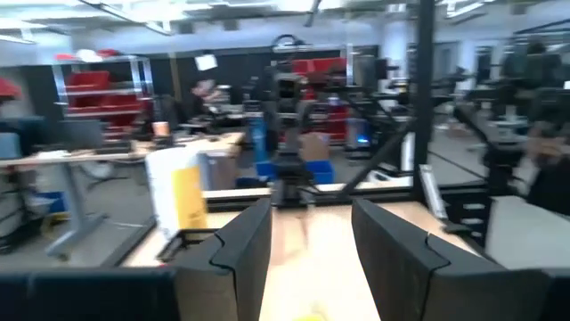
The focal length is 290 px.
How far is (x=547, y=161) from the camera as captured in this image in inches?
27.80

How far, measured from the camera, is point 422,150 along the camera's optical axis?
779 millimetres

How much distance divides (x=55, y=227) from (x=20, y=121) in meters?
1.10

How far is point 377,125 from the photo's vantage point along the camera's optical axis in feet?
10.93

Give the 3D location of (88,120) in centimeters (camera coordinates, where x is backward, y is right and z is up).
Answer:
(-229.6, -159.7, 34.1)

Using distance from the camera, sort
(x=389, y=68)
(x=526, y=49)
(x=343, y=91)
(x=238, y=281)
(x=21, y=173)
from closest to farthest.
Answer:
(x=238, y=281), (x=21, y=173), (x=343, y=91), (x=389, y=68), (x=526, y=49)

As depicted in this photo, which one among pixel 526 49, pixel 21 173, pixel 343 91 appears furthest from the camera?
pixel 526 49

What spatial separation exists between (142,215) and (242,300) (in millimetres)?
3228

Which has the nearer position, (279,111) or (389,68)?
(279,111)

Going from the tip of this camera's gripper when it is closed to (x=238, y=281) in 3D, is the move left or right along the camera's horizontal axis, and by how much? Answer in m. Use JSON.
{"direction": "left", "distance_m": 0.021}

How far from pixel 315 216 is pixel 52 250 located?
2.51 meters

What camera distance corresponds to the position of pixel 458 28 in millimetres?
4530

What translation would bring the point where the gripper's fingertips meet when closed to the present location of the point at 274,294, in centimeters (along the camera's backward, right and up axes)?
(-37.2, -3.1, -20.1)

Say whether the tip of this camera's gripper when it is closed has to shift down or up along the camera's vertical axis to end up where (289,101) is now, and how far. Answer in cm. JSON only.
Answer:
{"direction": "up", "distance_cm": 15.1}

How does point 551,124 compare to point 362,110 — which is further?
point 362,110

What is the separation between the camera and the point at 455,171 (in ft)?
10.26

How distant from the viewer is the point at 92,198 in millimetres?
3398

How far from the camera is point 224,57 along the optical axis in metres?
4.41

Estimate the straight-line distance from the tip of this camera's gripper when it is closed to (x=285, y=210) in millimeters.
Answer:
706

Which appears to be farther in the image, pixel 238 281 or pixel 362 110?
pixel 362 110

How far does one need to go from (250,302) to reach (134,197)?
3.77 m

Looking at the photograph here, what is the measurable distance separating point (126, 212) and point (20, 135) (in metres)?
1.18

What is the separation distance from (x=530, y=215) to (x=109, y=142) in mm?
3575

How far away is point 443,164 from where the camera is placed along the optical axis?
3.40m

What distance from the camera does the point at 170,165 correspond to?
0.59 m

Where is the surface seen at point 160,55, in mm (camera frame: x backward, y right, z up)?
(-4461, -1970, 1671)

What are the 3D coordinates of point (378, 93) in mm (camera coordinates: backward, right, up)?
(-3369, 1061, 819)
